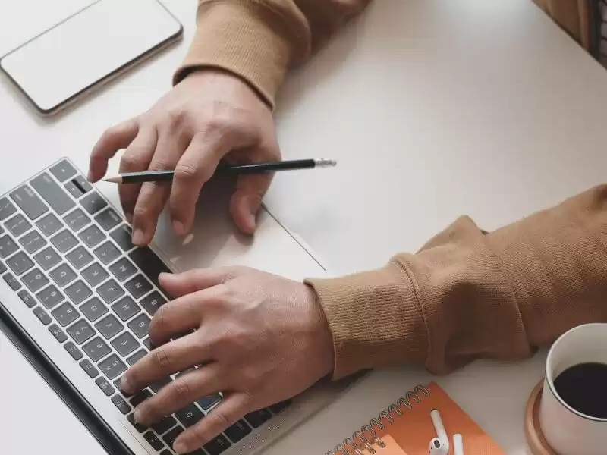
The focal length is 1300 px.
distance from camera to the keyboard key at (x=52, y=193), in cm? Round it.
It's roughly 101 cm from the lens.
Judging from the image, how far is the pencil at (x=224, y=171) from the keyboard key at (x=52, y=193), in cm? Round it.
Close to 13 cm.
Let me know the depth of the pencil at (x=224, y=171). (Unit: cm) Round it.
Around 102 cm.
